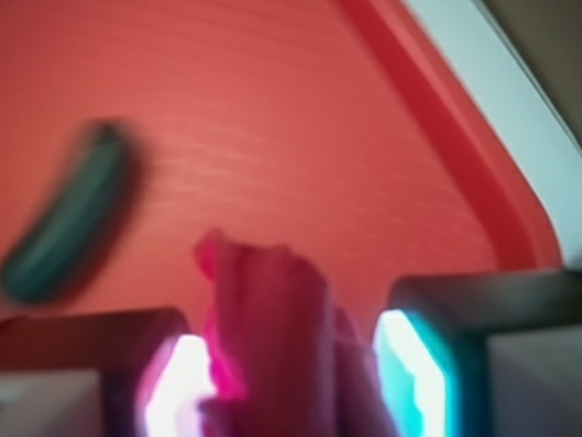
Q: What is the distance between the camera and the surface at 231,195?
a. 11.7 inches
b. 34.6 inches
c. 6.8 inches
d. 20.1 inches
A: c. 6.8 inches
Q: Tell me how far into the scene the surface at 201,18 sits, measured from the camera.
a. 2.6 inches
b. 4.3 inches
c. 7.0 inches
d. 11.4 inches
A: c. 7.0 inches
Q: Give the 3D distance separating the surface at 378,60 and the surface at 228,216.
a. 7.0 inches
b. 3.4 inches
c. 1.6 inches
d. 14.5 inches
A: b. 3.4 inches
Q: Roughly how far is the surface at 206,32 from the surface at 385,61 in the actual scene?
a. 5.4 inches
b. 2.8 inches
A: b. 2.8 inches
